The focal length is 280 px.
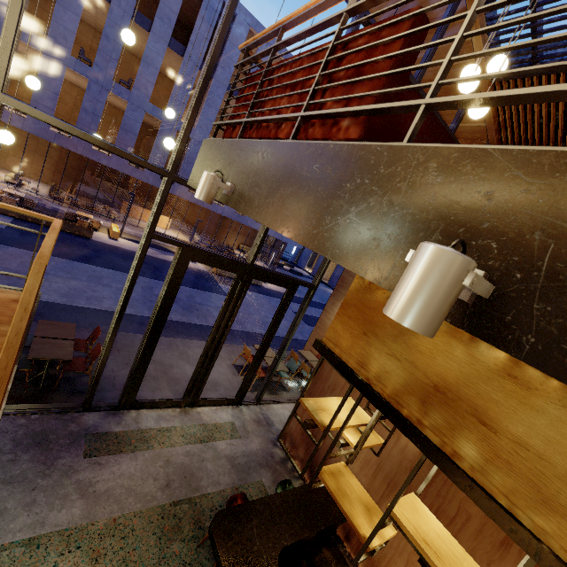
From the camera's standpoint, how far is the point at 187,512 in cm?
447

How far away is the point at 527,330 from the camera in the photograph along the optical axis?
0.80m

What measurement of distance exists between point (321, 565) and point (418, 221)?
16.0ft

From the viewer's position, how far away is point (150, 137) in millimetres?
24000

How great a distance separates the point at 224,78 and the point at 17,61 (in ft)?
44.7

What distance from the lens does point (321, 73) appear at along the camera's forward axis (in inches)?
77.6

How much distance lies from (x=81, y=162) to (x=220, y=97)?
487 inches

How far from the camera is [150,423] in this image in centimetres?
570

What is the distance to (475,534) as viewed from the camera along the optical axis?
3795mm

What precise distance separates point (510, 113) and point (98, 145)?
31.9 ft

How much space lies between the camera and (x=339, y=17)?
1965mm

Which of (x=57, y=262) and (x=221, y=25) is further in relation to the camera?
(x=57, y=262)

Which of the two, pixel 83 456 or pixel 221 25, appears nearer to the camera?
pixel 221 25

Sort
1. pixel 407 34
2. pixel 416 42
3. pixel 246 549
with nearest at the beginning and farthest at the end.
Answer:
pixel 407 34 → pixel 416 42 → pixel 246 549

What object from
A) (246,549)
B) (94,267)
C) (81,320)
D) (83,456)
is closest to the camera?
(246,549)

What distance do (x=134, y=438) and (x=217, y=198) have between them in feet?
16.1

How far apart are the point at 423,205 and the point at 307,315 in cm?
1946

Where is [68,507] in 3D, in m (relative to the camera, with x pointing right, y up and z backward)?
(-2.94, -3.06, -3.88)

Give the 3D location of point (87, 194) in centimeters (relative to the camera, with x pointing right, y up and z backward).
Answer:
(-1617, 734, -2336)

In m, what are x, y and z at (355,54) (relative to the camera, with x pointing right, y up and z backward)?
(0.48, 1.51, -1.87)

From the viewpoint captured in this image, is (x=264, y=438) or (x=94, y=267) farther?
(x=94, y=267)

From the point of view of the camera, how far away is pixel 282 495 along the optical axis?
407cm

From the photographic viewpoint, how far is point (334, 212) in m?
1.50
